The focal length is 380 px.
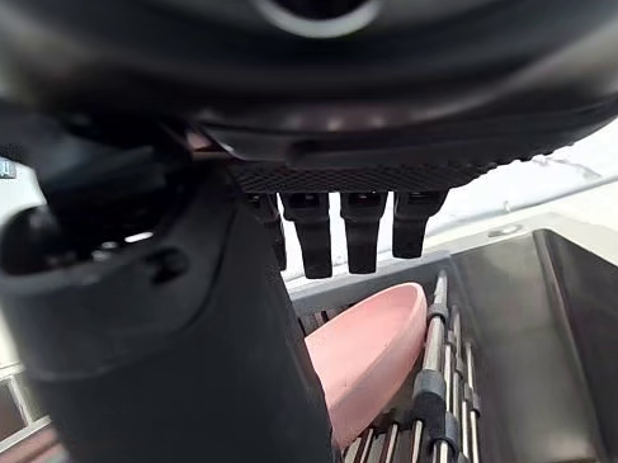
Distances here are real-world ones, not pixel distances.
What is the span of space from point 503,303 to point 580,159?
8.73 inches

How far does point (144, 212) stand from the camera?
60 mm

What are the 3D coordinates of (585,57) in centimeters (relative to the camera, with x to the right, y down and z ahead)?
(3.6, -2.3, 4.6)

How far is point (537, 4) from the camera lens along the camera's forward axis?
0.135 ft

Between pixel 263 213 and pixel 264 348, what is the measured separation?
72 mm

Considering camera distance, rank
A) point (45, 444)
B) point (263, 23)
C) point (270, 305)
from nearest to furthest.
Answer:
1. point (263, 23)
2. point (270, 305)
3. point (45, 444)

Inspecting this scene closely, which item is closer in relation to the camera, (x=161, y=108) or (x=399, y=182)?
(x=161, y=108)

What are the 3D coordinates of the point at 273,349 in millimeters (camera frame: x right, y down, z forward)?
(-6, 20, 66)

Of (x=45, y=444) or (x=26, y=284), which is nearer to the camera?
(x=26, y=284)

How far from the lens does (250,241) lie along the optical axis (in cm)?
6.5

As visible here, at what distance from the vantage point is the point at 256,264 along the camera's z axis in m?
0.066

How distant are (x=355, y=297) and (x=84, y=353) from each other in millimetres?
338

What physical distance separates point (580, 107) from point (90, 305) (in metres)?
0.072

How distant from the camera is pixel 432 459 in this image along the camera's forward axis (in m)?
0.134

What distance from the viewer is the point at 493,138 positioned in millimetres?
58

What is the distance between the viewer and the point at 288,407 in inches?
2.69

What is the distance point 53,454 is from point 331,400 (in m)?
0.206

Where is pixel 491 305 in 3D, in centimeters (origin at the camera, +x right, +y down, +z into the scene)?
(15.3, 6.2, 30.9)

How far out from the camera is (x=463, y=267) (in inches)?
12.53

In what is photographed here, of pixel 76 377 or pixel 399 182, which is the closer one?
pixel 76 377

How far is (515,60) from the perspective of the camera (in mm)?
46

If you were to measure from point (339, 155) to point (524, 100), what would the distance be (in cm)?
2.8

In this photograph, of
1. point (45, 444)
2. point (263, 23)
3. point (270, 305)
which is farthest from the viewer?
point (45, 444)
